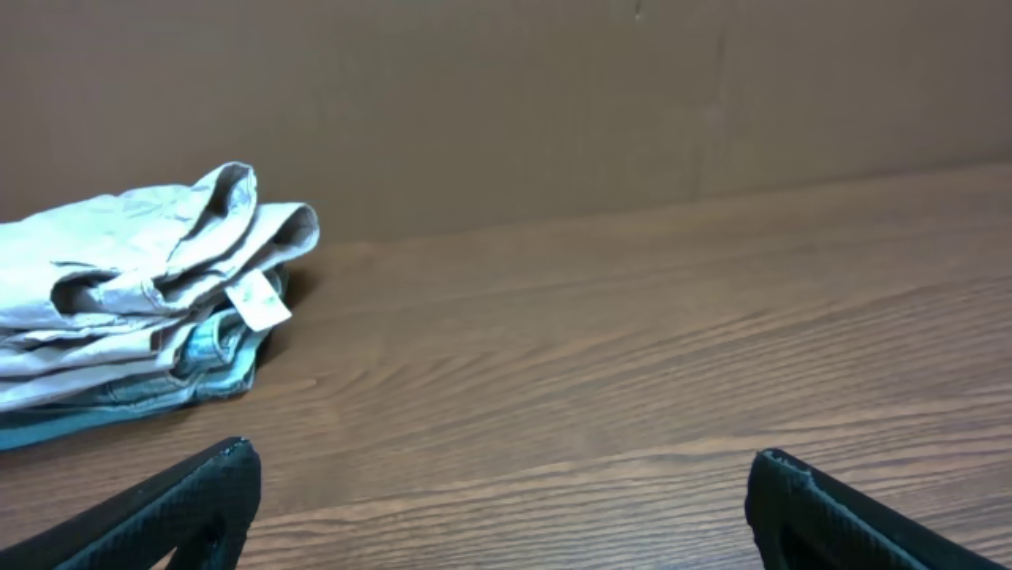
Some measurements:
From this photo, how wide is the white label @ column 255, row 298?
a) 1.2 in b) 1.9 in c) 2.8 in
a)
